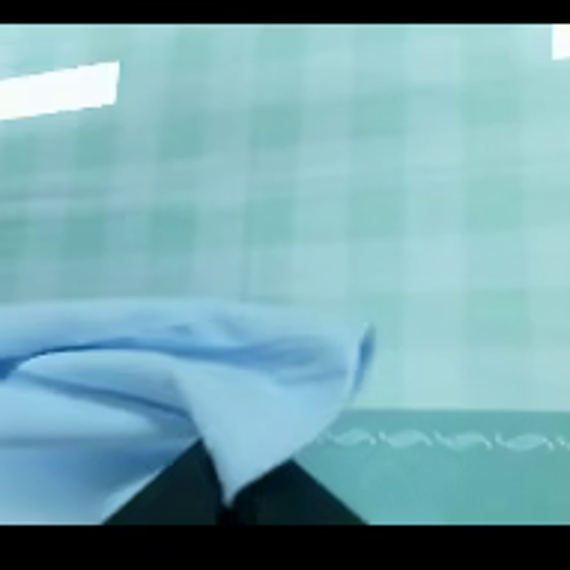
The camera sees pixel <440, 102> at a depth of 536 mm.
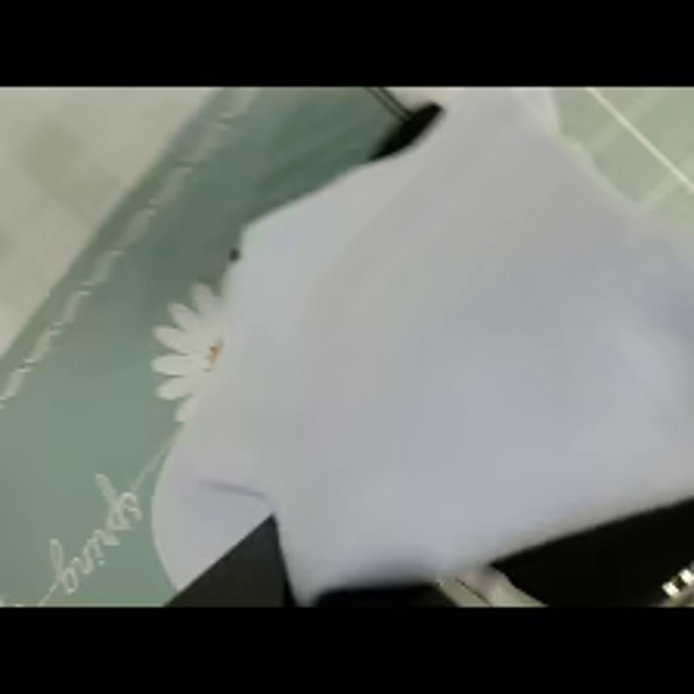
The camera sees pixel <305, 134> at a depth of 473 mm.
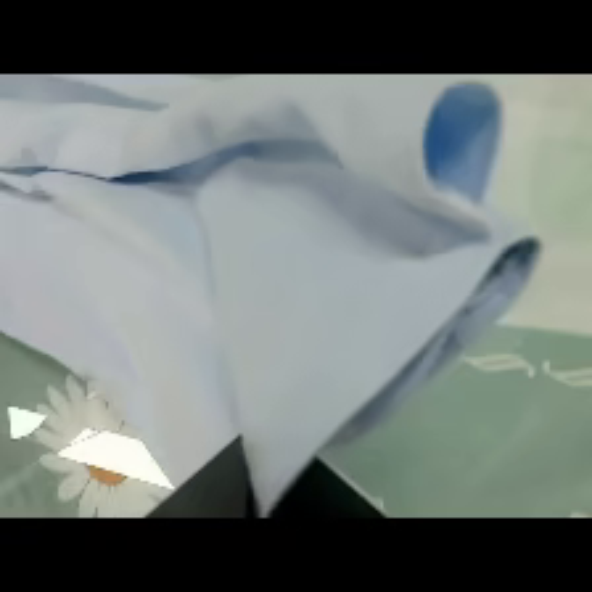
The camera sees pixel <543, 373> at a depth of 273 mm.
